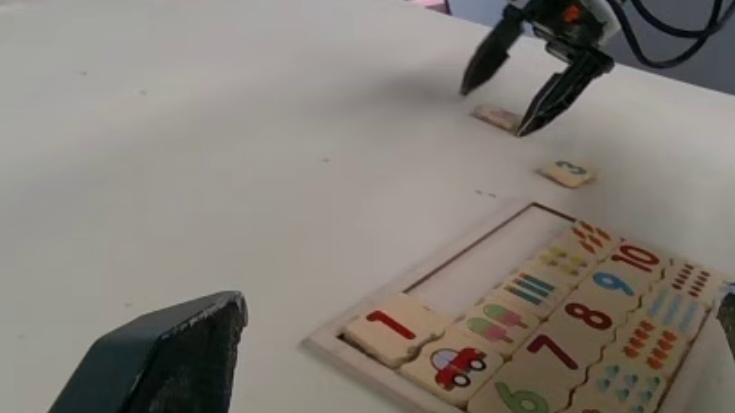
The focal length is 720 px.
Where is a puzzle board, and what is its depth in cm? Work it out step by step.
Position in the image: (554, 338)
Opposite edges: (426, 261), (681, 411)
Apparent size = √((681 - 426)² + (411 - 261)²) = 296 px
Physical size ≈ 12.9 cm
Distance from the camera = focal length × physical size / apparent size = 720 × 12.9 / 296 = 31.4 cm
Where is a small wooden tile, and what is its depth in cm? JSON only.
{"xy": [390, 333], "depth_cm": 28.2}
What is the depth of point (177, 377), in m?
0.076
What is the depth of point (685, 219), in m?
0.442
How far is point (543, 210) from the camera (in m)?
0.419
